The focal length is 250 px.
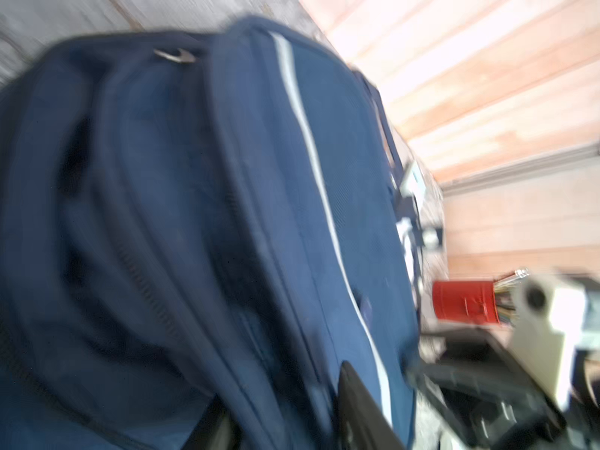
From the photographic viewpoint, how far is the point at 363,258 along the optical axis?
6.74 inches

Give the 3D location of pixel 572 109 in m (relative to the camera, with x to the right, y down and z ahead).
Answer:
(0.573, -0.228, 0.563)

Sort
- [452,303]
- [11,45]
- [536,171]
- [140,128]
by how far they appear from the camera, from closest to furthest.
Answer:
1. [140,128]
2. [11,45]
3. [452,303]
4. [536,171]

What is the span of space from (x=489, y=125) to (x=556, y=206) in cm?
28.2

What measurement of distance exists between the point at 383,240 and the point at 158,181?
165 millimetres

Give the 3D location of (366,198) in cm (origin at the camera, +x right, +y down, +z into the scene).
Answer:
(4.6, -1.7, 18.0)

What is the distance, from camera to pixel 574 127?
0.603 metres

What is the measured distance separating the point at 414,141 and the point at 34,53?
2.337 feet

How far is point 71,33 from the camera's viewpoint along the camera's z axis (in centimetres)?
16.5

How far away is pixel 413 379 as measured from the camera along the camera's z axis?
190 mm

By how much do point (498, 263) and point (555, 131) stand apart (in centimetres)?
32.3

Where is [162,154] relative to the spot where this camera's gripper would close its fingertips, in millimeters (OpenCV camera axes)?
(-34, -72, -24)

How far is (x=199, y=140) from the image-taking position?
0.071 metres

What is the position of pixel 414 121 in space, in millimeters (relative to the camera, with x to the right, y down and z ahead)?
(273, -230, 621)

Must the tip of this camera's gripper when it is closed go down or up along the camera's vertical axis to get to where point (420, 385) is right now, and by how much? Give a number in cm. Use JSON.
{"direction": "down", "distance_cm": 6.1}

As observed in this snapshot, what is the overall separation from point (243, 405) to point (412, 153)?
0.691 meters

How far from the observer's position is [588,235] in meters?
0.627

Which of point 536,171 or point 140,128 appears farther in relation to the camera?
point 536,171

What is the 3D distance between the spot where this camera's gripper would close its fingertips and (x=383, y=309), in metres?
0.112

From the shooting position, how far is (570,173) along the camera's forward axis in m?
0.674

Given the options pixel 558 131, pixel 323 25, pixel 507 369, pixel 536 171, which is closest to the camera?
pixel 507 369

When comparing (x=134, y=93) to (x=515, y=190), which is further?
(x=515, y=190)

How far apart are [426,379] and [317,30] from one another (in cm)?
44.5

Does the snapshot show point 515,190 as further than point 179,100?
Yes

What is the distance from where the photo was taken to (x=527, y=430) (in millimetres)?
184

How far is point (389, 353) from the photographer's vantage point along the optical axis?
183 millimetres

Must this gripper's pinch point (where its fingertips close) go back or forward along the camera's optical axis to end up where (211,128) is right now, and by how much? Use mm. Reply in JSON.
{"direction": "back", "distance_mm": 23}
